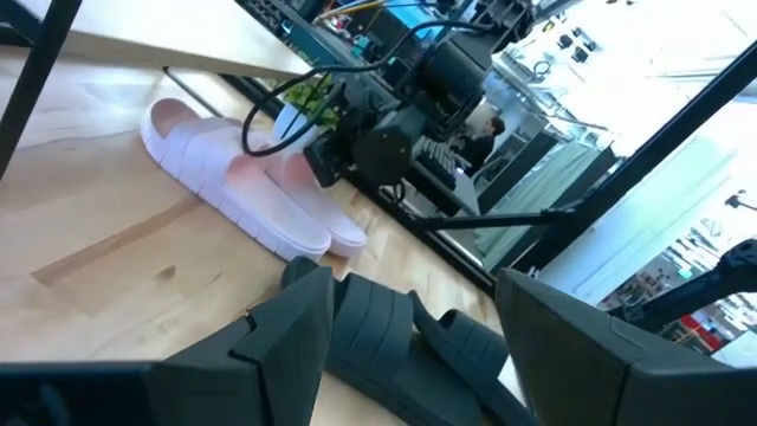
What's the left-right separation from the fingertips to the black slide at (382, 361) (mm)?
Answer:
10 millimetres to the left
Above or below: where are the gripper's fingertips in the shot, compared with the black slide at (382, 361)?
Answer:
Above
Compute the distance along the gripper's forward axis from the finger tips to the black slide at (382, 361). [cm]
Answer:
Roughly 16.7 centimetres
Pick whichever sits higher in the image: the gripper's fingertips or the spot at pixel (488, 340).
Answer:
The gripper's fingertips
